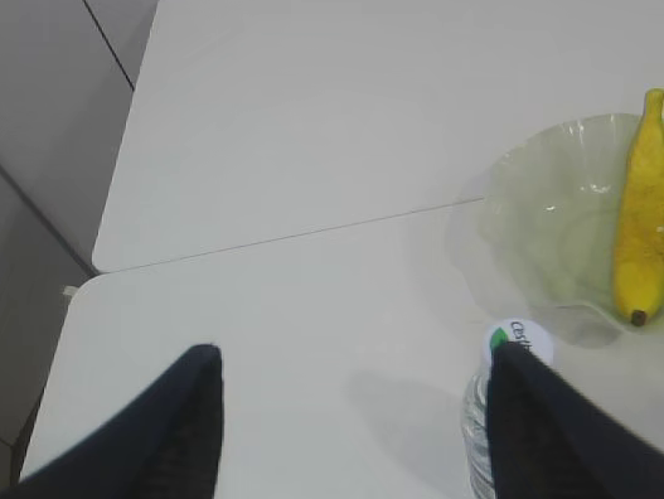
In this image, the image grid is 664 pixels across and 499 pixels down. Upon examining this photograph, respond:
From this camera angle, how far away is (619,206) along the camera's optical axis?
50.0 cm

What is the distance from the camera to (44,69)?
1113 mm

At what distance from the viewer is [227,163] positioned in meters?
0.693

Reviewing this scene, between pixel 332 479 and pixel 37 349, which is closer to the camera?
pixel 332 479

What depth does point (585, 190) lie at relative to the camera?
1.749 ft

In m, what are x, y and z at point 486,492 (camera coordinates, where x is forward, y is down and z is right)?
(0.354, 0.135, 0.087)

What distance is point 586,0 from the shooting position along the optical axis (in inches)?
29.38

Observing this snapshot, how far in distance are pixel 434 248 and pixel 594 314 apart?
0.143 m

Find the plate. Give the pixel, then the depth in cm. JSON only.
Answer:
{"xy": [543, 232], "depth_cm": 52.0}

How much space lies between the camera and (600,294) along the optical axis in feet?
1.554

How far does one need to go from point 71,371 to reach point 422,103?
44.5 cm

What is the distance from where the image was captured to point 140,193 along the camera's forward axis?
69.3cm

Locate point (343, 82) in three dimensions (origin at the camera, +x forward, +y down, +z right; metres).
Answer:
(0.747, -0.204, 0.014)

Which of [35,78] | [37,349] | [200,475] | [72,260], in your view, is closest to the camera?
[200,475]

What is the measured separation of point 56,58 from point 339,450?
0.945 m

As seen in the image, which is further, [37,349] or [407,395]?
[37,349]

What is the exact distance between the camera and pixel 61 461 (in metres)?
0.080

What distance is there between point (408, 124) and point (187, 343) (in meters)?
0.327
